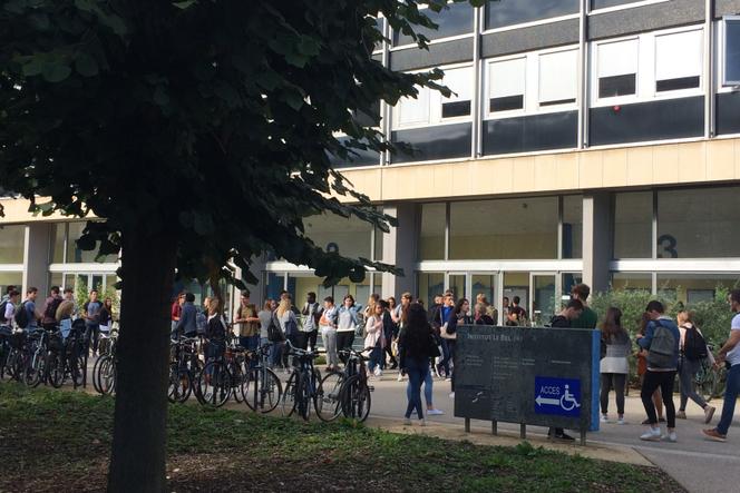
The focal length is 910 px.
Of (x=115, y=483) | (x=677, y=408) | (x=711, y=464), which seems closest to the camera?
(x=115, y=483)

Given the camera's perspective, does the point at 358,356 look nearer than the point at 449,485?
No

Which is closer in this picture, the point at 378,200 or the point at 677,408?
the point at 677,408

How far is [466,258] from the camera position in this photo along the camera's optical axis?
2648 centimetres

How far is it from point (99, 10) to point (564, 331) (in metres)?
7.33

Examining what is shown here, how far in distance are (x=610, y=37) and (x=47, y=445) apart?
18.3 m

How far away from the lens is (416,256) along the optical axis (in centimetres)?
2739

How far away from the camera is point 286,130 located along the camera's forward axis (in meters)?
5.72

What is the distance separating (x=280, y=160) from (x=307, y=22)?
1140 millimetres

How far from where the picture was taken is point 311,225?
285 inches

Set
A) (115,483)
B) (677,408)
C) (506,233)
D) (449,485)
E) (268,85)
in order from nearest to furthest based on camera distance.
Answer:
(268,85) → (115,483) → (449,485) → (677,408) → (506,233)

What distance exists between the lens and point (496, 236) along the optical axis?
2588 centimetres

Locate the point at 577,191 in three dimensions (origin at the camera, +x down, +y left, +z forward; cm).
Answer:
(-142, -542, 2381)

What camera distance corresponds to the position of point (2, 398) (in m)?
13.0

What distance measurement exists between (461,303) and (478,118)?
7.47m

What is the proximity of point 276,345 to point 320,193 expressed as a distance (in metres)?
10.3

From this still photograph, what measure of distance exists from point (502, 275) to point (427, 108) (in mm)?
5275

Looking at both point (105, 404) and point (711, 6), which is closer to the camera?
point (105, 404)

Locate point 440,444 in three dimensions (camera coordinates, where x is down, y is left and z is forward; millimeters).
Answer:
(2055, -733, 9453)

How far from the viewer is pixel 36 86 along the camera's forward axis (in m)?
5.11

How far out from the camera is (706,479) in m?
8.66

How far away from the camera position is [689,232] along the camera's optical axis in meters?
22.5

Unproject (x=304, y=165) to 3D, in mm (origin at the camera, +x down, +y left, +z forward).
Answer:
(-599, 480, 6723)
